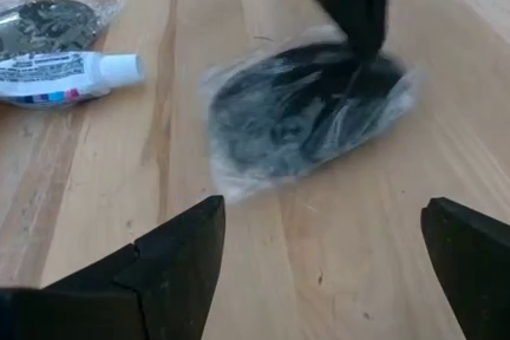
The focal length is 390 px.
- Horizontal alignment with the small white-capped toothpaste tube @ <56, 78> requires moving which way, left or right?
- left
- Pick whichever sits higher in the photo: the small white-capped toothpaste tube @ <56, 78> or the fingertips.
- the small white-capped toothpaste tube @ <56, 78>
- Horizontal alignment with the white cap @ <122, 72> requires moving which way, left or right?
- left
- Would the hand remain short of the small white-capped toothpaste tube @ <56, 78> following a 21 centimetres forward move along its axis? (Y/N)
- N
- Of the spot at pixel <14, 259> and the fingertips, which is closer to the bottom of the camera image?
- the spot at pixel <14, 259>
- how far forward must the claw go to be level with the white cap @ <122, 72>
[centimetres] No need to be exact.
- about 11 centimetres
